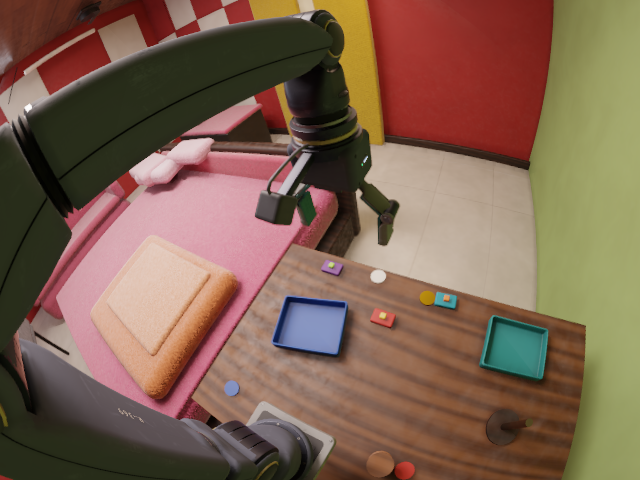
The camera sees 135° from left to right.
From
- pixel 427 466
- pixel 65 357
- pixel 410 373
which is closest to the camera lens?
pixel 427 466

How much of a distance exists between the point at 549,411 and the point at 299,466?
0.602 metres

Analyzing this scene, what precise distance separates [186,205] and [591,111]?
259.6 cm

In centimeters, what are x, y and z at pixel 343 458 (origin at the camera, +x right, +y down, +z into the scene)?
(5.3, 49.2, 47.4)

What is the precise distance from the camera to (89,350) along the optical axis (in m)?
1.137

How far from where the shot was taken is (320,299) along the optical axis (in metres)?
0.727

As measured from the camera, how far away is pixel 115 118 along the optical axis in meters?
0.068

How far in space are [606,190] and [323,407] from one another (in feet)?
4.375

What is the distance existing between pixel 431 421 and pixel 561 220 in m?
1.431

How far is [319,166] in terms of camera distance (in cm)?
25.0

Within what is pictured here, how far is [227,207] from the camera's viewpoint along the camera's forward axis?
1.682 metres

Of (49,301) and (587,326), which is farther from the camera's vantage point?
(49,301)

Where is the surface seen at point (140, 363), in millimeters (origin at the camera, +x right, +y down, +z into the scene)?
(-787, 542, 928)

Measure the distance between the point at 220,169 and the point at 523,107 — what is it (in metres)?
2.633

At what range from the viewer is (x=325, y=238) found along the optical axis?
5.476 feet

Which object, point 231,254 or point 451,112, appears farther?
point 451,112

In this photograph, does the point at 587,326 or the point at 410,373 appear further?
the point at 587,326

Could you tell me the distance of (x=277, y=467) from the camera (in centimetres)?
25.7

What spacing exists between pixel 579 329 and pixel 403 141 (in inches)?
95.80

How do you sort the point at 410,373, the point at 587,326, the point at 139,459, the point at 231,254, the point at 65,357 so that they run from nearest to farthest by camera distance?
the point at 139,459 → the point at 410,373 → the point at 587,326 → the point at 231,254 → the point at 65,357

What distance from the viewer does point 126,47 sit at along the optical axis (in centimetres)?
243.7

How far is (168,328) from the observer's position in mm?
1008

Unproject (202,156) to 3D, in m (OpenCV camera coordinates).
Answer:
(-0.894, -0.635, 1.875)
